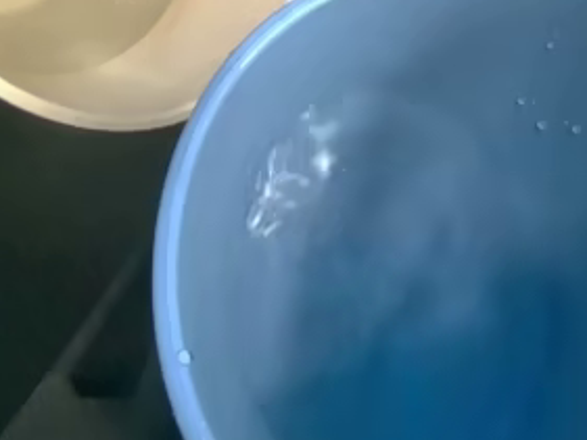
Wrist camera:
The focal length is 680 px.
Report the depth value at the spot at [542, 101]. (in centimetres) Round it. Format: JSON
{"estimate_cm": 10}
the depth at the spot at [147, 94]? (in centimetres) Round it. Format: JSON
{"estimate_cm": 14}
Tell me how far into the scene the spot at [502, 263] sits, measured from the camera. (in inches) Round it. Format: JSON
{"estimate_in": 5}
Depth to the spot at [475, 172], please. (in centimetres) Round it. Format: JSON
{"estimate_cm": 11}
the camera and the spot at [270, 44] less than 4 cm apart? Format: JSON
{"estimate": false}
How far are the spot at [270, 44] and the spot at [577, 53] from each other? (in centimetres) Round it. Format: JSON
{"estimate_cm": 4}
